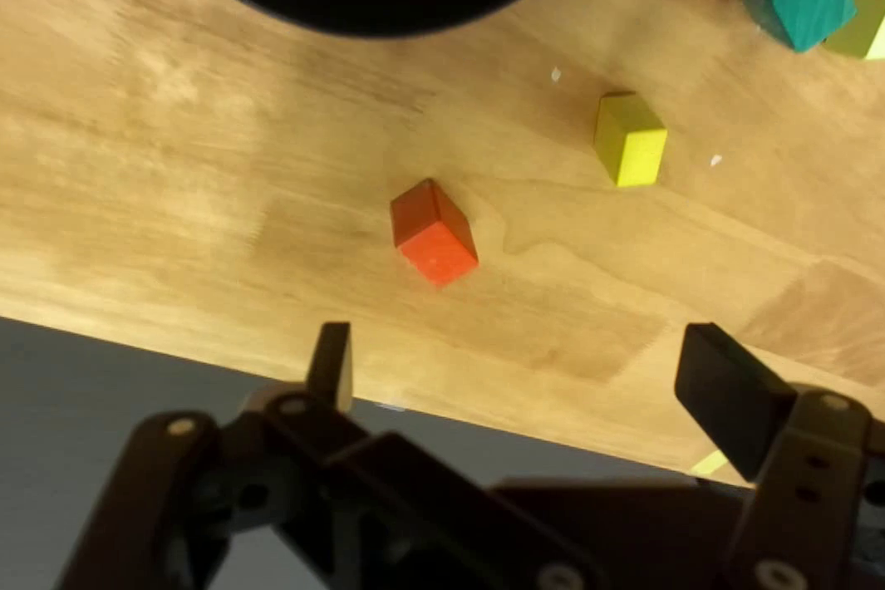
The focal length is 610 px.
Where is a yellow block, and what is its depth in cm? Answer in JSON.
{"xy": [630, 140], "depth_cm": 26.6}
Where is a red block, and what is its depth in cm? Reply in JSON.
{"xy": [435, 238], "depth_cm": 29.1}
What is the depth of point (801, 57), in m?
0.286
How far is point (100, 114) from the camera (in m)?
0.276
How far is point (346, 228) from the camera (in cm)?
33.0
